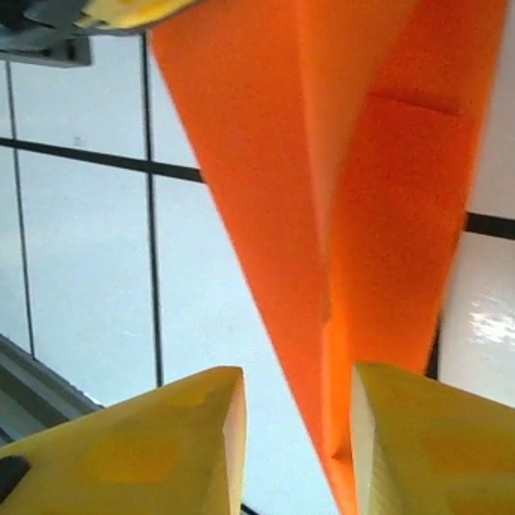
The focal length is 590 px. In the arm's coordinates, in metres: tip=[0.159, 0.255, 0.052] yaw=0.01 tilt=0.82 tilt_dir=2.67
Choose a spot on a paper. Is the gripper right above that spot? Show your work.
Paper: at (388, 202)
Going straight down, the gripper lands at: (428, 325)
Offset right in the image ≈ -0.009 m
Offset up in the image ≈ 0.025 m
Image right, in the arm's axes = (cos(yaw), sin(yaw)) = (cos(0.01), sin(0.01)) = (1.000, 0.010)
Image up, in the arm's axes = (-sin(yaw), cos(yaw)) = (-0.010, 1.000)
Move = offset right * image right + offset up * image up = -0.009 * (1.000, 0.010) + 0.025 * (-0.010, 1.000) = (-0.009, 0.025) m
New position = tip + move = (0.159, 0.255) + (-0.009, 0.025) = (0.150, 0.280) m
Length of the move = sqrt((-0.009)^2 + 0.025^2) = 0.027 m
Lined up (within 0.02 m)? 0.027 >= 0.02, so no
